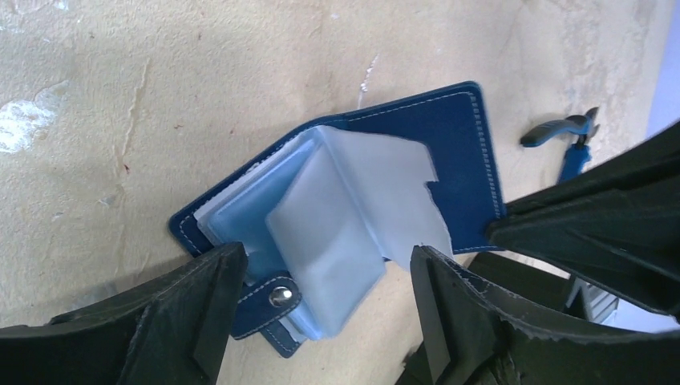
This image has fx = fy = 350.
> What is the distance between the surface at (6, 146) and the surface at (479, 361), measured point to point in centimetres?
approx 15.0 cm
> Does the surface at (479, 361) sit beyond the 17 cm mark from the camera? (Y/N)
N
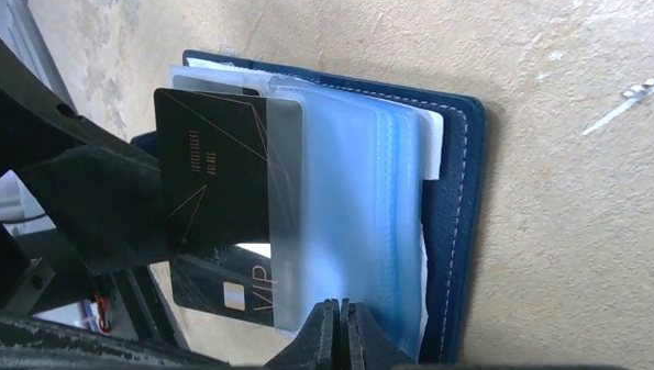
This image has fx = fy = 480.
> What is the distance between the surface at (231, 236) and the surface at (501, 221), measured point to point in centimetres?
approx 9.6 cm
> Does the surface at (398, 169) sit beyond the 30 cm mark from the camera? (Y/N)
N
